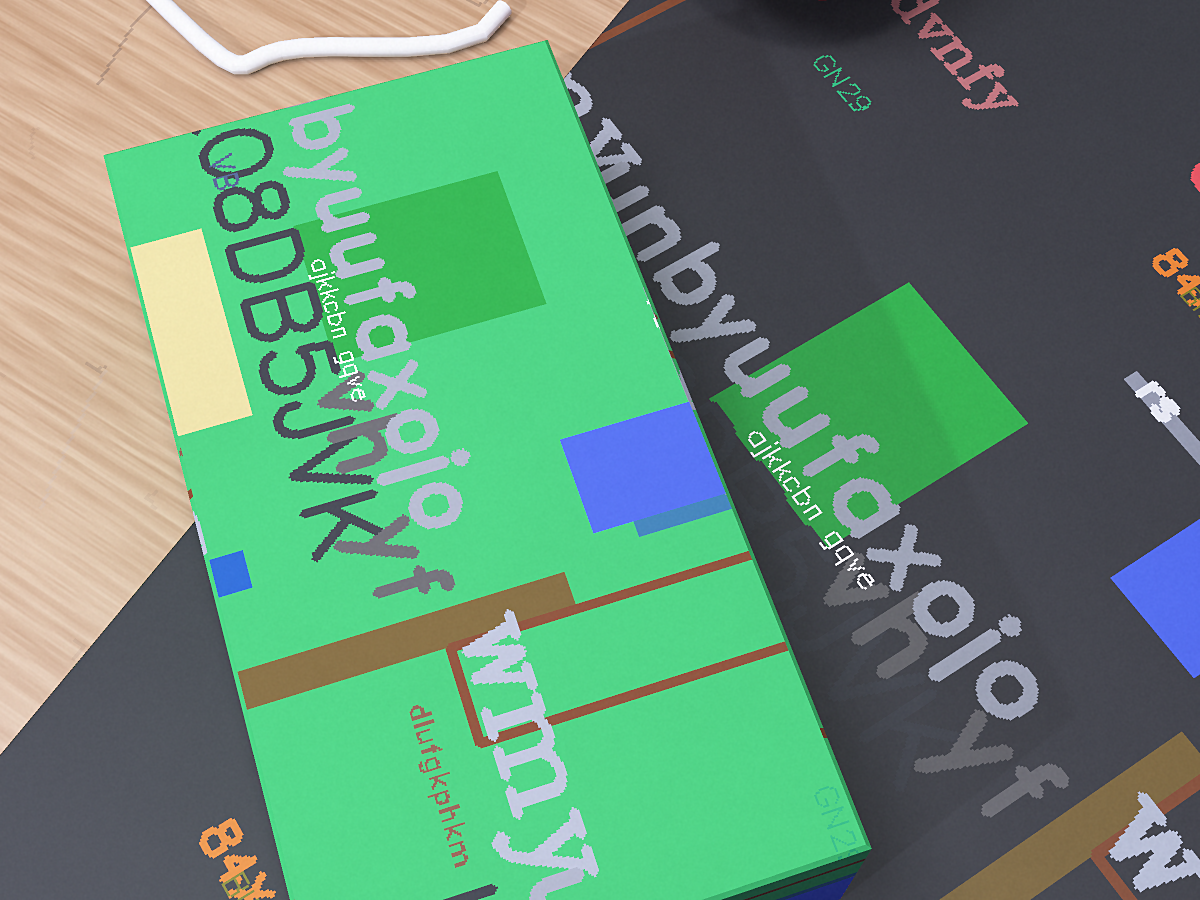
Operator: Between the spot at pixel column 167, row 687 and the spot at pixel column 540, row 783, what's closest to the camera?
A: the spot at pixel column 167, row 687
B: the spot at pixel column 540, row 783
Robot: B: the spot at pixel column 540, row 783
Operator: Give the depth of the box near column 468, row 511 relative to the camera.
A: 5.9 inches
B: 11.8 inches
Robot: B: 11.8 inches
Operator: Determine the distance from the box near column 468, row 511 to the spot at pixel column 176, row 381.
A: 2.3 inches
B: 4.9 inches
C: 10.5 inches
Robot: A: 2.3 inches
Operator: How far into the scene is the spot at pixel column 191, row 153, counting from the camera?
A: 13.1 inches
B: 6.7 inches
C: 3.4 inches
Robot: A: 13.1 inches
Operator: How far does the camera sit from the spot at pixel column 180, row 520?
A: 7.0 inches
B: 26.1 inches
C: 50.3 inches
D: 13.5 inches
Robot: D: 13.5 inches
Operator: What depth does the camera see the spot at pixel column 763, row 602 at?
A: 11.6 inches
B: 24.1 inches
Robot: A: 11.6 inches
